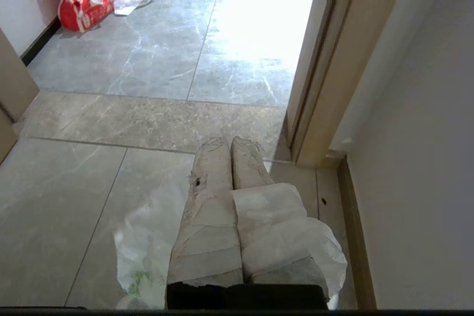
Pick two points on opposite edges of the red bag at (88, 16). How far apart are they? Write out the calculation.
Actual size ≈ 21.9 cm
Edges: (58, 16), (105, 16)
Size in pixels = 105 - 58 = 47 px
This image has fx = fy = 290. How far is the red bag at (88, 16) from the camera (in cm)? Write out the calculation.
Depth = focal length · actual size / size in pixels = 290 · 21.9 / 47 = 135.1 cm
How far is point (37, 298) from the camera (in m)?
0.702
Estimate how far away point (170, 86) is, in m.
1.151
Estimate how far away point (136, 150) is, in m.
0.966
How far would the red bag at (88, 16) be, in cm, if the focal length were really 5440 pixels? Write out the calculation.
Depth = focal length · actual size / size in pixels = 5440 · 21.9 / 47 = 2534.8 cm
